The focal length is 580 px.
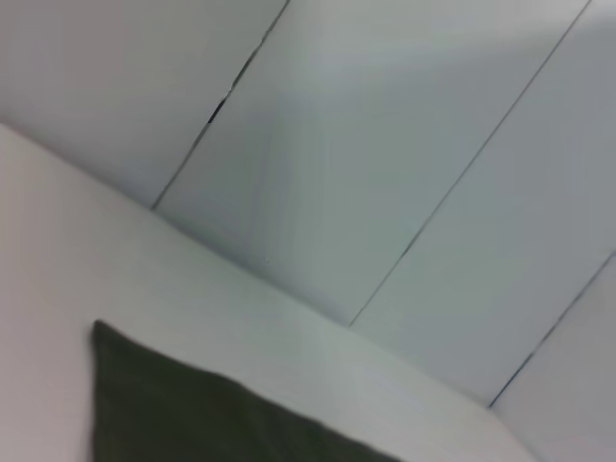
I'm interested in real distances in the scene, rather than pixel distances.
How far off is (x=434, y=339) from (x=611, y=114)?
0.488 metres

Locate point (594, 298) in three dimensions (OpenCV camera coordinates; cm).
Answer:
(55.0, 12.0, 111.3)

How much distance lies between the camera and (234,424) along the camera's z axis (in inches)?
18.63

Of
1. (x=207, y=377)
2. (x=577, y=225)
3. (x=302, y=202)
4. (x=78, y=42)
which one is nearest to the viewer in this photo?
(x=207, y=377)

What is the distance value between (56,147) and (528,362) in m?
0.926

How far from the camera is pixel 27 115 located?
0.775m

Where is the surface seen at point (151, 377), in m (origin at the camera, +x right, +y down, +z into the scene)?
(-0.116, 0.111, 0.457)

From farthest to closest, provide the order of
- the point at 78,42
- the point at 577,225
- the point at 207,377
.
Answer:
the point at 577,225 → the point at 78,42 → the point at 207,377

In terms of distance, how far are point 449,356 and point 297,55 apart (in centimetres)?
61.0

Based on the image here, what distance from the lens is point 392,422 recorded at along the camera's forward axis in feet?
2.379

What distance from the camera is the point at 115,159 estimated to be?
823 mm

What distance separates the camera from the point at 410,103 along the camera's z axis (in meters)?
0.896

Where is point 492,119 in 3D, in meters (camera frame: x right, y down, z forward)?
(0.303, -0.184, 0.939)

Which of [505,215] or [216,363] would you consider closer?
[216,363]

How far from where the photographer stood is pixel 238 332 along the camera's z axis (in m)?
0.663

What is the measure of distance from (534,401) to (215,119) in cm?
78.3

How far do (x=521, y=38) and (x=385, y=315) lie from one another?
49.3cm

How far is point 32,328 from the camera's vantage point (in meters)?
0.421

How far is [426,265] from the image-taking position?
1.004m

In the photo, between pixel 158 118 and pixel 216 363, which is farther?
pixel 158 118

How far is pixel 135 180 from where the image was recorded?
84.0cm

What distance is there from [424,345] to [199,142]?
21.33 inches

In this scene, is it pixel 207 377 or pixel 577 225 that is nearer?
pixel 207 377
